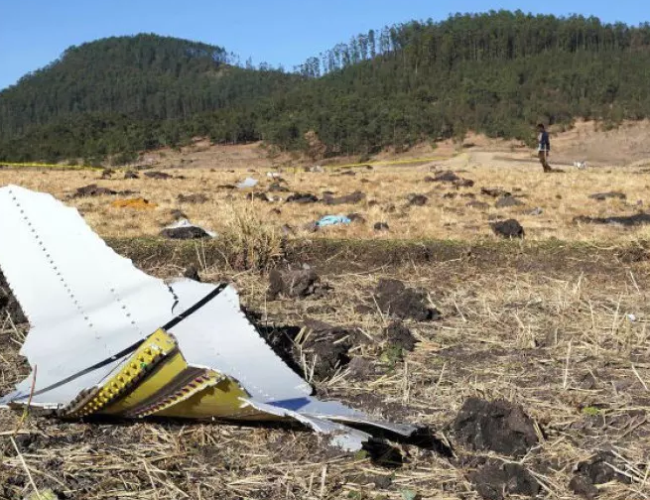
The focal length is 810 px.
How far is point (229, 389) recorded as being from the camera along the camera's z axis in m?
2.85

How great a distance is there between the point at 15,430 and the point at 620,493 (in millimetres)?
2079

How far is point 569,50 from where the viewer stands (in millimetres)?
64774

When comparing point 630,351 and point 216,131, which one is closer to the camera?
point 630,351

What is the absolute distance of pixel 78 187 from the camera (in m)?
13.8

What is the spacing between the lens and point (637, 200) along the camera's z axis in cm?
1136

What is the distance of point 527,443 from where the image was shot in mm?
2918

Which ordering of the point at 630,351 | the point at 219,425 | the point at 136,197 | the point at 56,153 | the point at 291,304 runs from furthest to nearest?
the point at 56,153
the point at 136,197
the point at 291,304
the point at 630,351
the point at 219,425

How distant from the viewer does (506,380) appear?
3.66 metres

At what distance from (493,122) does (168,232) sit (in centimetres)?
3764

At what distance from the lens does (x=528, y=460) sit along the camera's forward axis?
2824mm

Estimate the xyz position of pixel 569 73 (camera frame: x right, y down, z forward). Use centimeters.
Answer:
(1602, -1156, 5292)

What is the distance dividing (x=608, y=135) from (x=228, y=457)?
38473mm

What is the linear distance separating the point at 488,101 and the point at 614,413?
48142 mm

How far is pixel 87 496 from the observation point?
8.32 feet

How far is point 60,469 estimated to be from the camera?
8.83 ft

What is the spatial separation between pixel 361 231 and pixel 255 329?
4.66 m

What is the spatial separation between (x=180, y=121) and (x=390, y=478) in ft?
186

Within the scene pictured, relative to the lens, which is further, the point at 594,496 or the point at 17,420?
the point at 17,420

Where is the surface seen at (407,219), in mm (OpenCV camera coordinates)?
(939, -346, 9195)

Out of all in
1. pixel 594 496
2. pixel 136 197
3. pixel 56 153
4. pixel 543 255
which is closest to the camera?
pixel 594 496

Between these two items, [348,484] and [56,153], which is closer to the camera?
[348,484]

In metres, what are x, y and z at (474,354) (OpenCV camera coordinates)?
(0.75, 0.53, 4.06)
